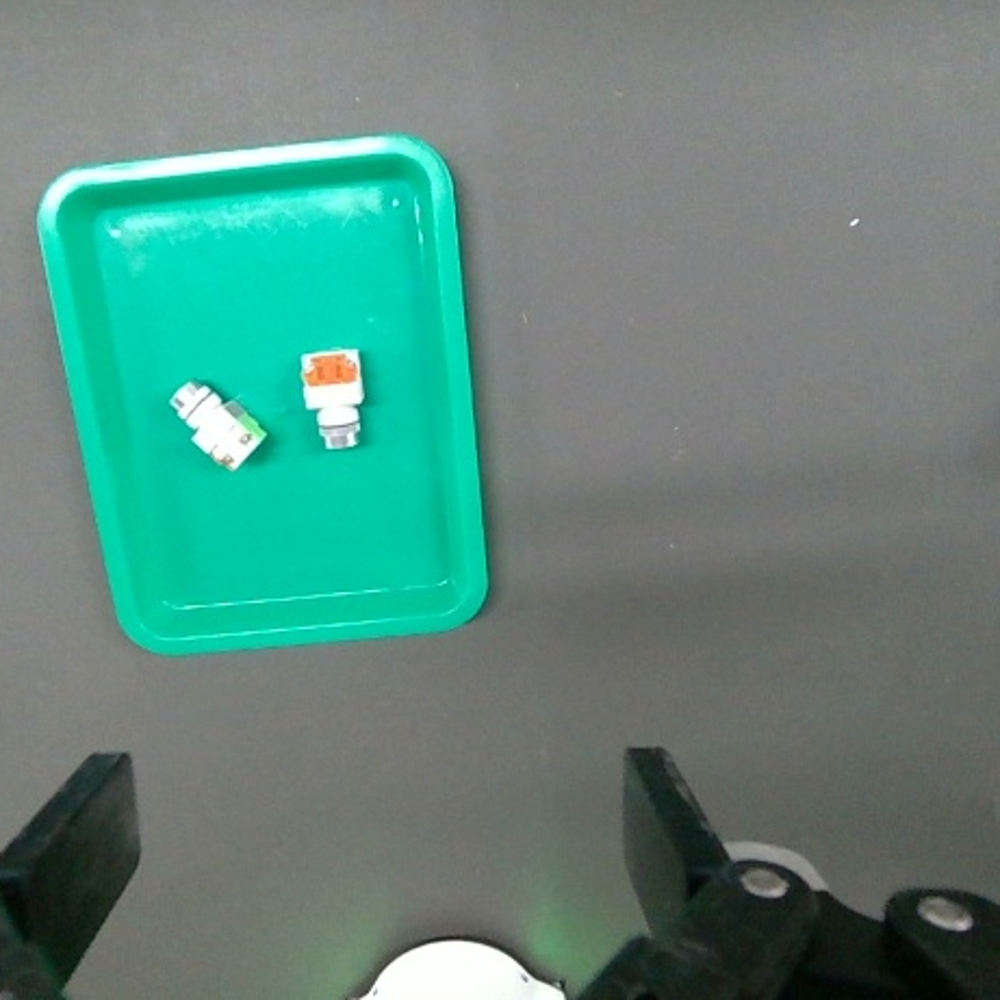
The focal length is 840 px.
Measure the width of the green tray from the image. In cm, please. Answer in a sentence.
Measured across, the green tray comes to 26.3 centimetres.
